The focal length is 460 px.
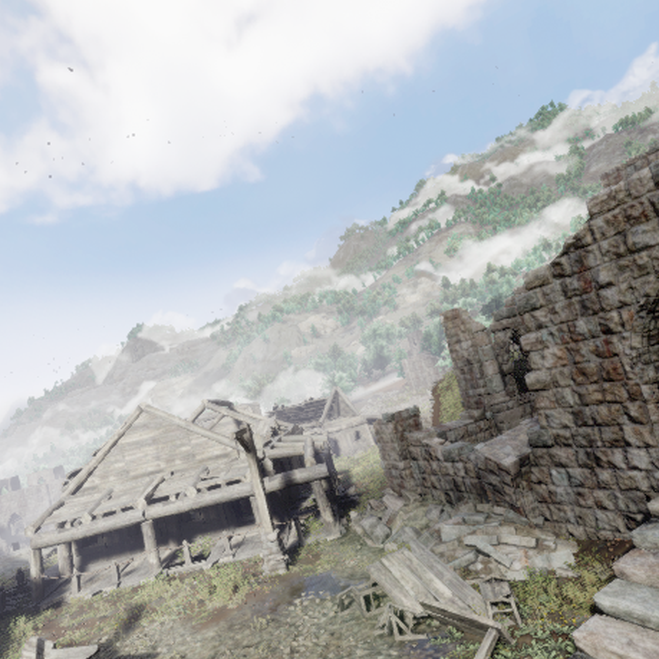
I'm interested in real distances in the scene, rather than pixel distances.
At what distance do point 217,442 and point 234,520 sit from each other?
3.32 m

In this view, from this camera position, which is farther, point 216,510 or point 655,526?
point 216,510

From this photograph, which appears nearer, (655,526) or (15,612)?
(655,526)

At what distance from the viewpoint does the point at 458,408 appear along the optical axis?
85.2 ft

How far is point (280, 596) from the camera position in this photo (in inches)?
481

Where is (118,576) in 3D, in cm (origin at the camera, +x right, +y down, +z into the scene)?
(-781, 919, 1602)

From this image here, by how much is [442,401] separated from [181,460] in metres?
15.9

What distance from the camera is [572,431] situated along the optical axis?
10.6 m

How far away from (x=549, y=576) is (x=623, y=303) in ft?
19.1

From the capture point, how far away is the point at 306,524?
1800cm

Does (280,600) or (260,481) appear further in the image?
(260,481)

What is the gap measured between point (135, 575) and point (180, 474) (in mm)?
4110

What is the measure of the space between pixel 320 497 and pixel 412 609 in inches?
296

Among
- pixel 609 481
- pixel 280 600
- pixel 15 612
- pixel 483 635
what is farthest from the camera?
pixel 15 612

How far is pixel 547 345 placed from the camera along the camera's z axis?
1093cm

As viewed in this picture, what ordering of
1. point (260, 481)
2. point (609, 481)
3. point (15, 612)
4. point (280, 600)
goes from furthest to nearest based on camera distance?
point (15, 612) > point (260, 481) > point (280, 600) > point (609, 481)

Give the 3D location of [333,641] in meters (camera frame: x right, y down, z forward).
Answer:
(0.08, 6.74, 9.36)

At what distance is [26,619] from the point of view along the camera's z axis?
14616mm

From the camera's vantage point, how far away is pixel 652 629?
6.71 metres

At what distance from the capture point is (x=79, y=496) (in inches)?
738

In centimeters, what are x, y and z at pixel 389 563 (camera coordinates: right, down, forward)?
(143, 567, 1063)

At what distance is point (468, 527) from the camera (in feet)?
39.6

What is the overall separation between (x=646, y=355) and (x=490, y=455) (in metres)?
4.48
